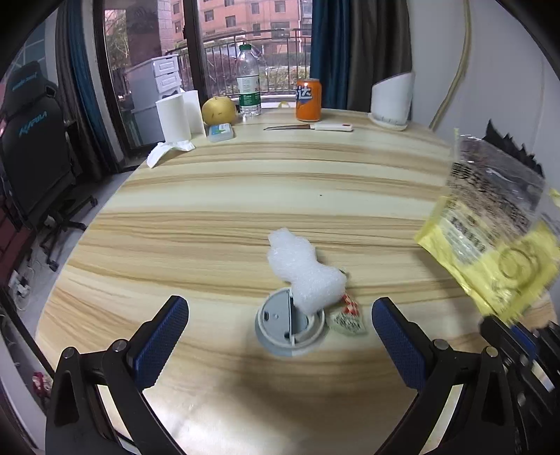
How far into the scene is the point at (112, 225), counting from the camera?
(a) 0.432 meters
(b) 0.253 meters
b
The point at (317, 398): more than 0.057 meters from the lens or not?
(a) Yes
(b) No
a
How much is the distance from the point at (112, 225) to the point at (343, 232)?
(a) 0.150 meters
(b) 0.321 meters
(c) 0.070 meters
b
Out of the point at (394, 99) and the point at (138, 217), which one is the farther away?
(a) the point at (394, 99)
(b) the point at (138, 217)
a
